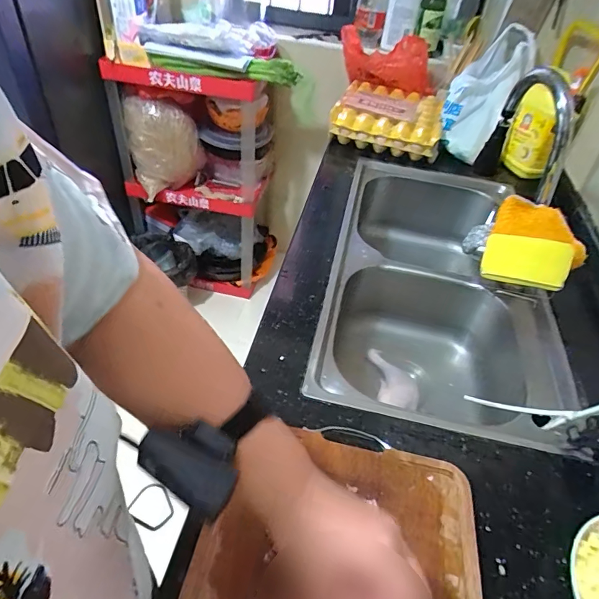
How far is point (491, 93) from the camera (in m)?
1.125
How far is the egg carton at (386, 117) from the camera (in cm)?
125.5
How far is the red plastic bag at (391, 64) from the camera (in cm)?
130.0
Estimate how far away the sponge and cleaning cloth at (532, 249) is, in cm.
65.3
